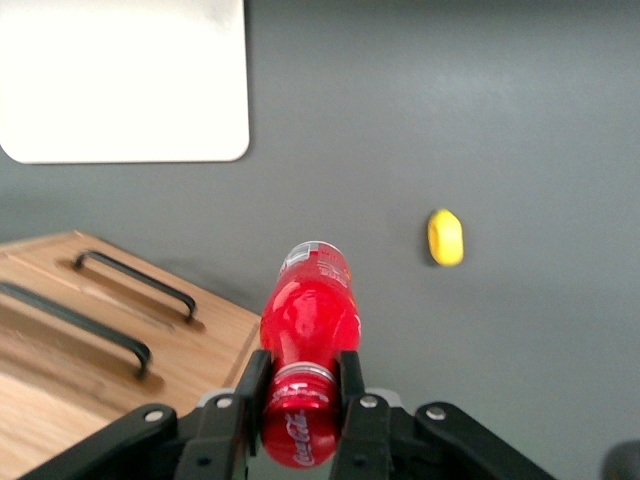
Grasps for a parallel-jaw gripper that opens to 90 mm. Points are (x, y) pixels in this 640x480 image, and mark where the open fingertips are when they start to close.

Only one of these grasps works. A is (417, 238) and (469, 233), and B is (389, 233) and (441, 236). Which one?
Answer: A

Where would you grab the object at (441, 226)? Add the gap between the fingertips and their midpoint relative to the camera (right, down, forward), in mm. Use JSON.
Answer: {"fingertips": [[417, 245], [468, 231]], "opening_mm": 83, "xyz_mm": [184, -3, 600]}

